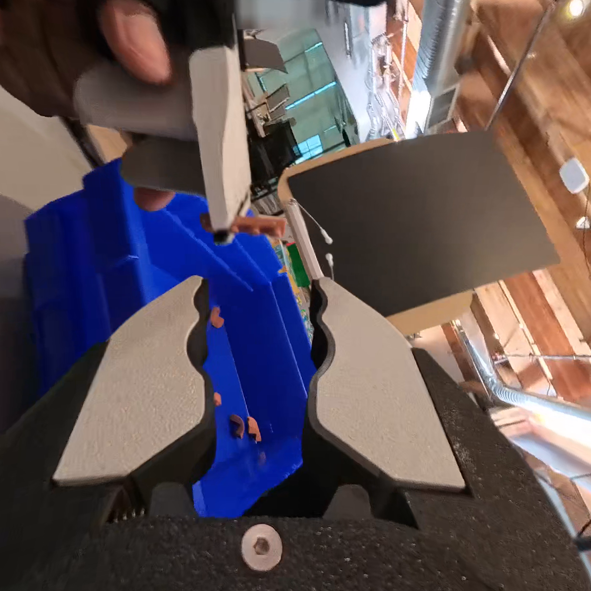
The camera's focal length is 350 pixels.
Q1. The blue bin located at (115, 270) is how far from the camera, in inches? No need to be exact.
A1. approximately 7 inches

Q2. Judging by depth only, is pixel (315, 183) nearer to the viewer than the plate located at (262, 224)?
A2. nope

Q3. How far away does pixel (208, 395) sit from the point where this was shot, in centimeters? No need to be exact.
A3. approximately 8 centimeters

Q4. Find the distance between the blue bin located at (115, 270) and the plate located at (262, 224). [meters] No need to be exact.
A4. approximately 0.10 meters

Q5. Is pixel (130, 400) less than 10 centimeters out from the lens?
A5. yep

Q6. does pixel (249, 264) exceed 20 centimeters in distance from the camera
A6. yep

